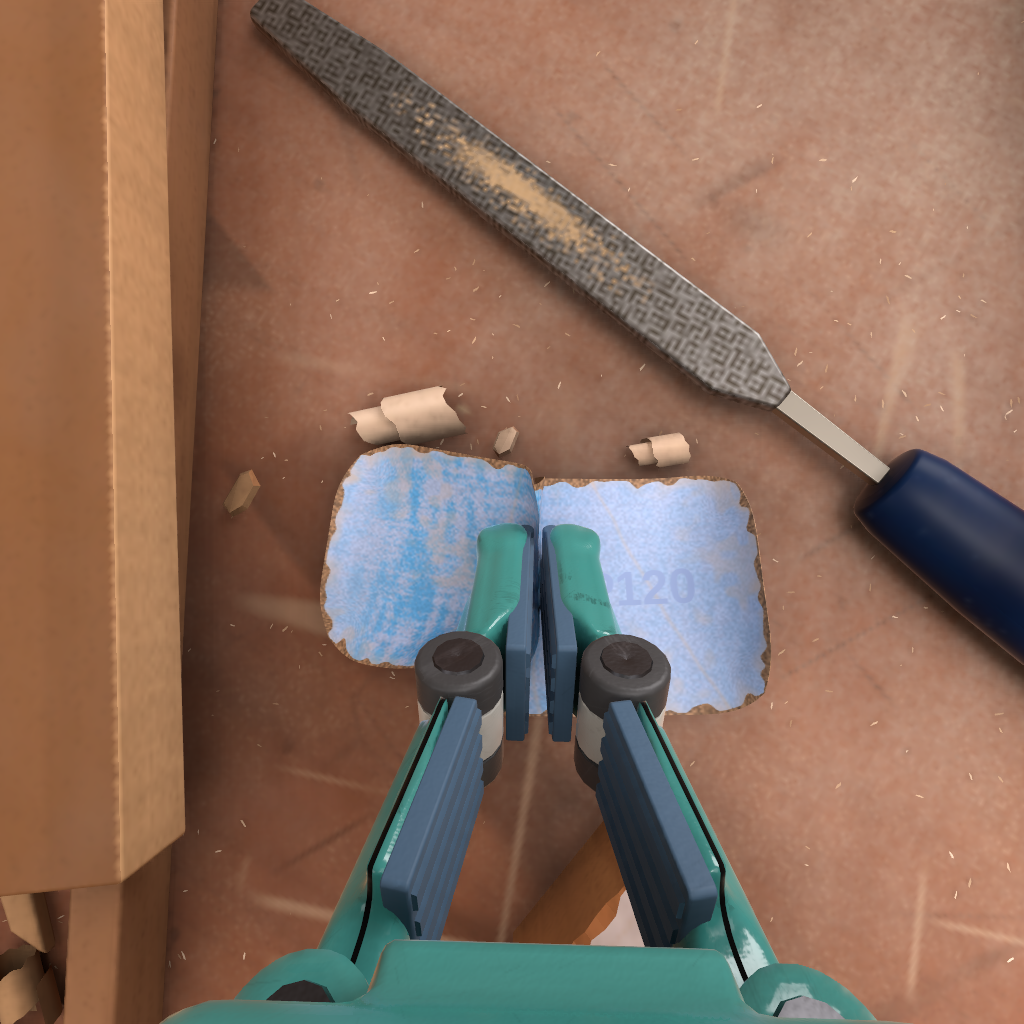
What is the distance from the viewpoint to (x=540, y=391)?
17.6 centimetres

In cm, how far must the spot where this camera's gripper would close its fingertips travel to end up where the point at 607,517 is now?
3.7

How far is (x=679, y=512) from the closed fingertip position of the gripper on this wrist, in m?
0.05

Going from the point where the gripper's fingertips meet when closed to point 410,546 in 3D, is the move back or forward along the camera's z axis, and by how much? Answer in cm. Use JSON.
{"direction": "forward", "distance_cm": 2.9}

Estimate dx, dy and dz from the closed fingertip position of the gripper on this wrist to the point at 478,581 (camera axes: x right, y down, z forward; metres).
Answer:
(-0.013, -0.006, -0.013)

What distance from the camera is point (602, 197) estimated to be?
180 mm

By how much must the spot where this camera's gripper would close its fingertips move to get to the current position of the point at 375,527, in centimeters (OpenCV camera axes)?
(-4.4, -1.6, 3.1)

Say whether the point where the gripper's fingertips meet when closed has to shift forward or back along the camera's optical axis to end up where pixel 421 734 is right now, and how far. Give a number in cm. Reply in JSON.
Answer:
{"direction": "back", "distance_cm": 4.0}

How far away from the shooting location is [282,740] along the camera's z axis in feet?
0.56

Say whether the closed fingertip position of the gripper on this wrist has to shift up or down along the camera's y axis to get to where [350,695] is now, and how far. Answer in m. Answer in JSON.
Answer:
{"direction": "down", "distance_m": 0.033}

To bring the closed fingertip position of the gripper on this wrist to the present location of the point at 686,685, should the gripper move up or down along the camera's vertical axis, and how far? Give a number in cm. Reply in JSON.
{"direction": "down", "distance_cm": 2.4}

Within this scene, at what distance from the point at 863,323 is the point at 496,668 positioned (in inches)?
6.08

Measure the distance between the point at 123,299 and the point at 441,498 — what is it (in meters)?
0.09

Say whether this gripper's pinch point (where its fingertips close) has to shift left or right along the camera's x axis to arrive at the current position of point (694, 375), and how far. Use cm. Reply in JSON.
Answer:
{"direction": "right", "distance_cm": 4.5}

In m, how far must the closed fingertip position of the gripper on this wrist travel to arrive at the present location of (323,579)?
0.07

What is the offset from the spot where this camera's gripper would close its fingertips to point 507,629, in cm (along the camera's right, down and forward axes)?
(-0.7, 0.1, -2.7)

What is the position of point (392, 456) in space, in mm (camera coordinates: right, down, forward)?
(-33, -15, 164)

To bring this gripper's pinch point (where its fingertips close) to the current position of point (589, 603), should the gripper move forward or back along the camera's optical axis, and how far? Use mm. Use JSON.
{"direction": "back", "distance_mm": 21}

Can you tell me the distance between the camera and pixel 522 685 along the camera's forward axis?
4.22 inches

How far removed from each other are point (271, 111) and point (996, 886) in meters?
0.31
